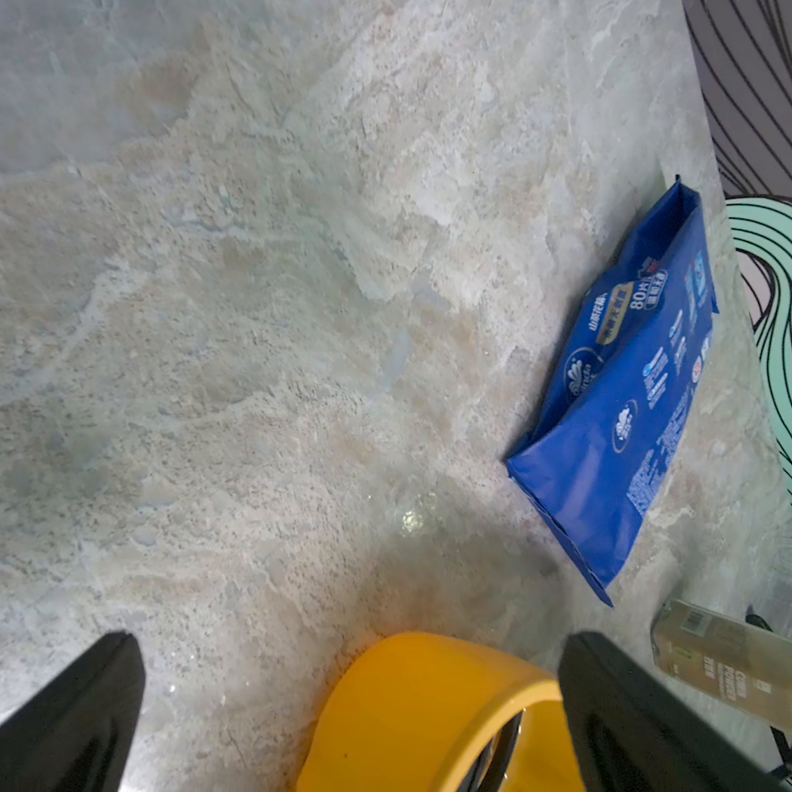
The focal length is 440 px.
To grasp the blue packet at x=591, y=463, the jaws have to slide right.
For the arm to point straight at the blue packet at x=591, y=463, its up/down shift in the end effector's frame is 4.1 cm down.
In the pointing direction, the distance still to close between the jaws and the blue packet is 12.9 cm.
